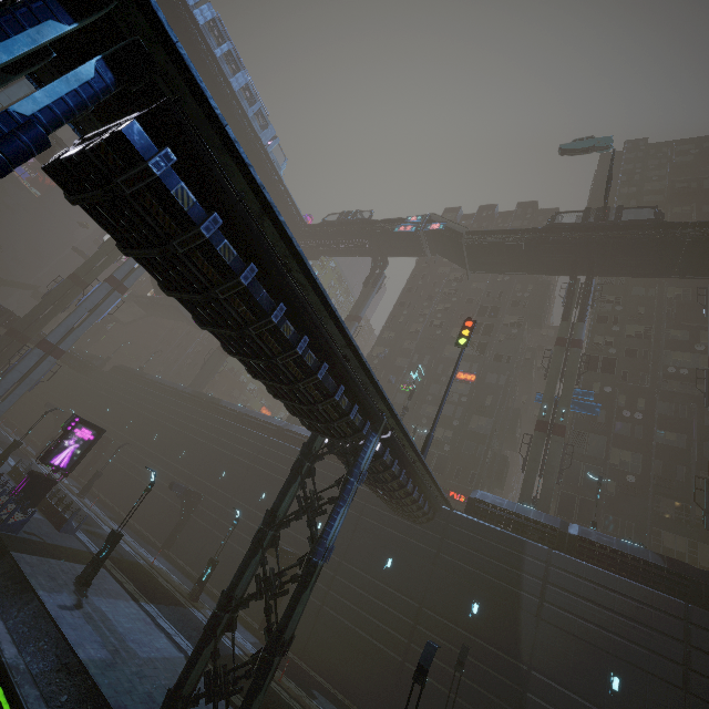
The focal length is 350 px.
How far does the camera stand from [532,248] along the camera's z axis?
116 feet

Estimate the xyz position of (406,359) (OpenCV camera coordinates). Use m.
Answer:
(6.98, 0.68, 48.06)

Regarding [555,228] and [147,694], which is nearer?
[147,694]

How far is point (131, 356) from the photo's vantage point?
254 ft

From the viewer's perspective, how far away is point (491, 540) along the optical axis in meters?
22.2

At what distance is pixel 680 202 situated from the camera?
1825 inches

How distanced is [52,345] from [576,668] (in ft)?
156

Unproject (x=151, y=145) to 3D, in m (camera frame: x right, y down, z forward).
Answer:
(-3.59, -3.69, 6.26)

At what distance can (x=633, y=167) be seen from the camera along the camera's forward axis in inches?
2026

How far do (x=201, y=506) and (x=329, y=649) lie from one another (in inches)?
647

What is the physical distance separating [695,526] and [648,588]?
14348 mm

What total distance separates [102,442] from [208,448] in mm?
15417

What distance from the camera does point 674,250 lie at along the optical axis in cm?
2967

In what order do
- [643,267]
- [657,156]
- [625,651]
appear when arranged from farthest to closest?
[657,156] → [643,267] → [625,651]

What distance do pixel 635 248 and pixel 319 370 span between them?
33829mm

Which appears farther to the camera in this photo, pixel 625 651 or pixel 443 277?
pixel 443 277

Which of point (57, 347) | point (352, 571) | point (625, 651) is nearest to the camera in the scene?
point (625, 651)

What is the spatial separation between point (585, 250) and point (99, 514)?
4888 cm

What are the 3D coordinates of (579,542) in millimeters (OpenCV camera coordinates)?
(13325, 11099, 20953)

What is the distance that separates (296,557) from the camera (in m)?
25.2

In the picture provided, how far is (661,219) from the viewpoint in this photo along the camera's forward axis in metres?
29.9

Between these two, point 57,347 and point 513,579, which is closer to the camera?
point 513,579

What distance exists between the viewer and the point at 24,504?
63.7 feet
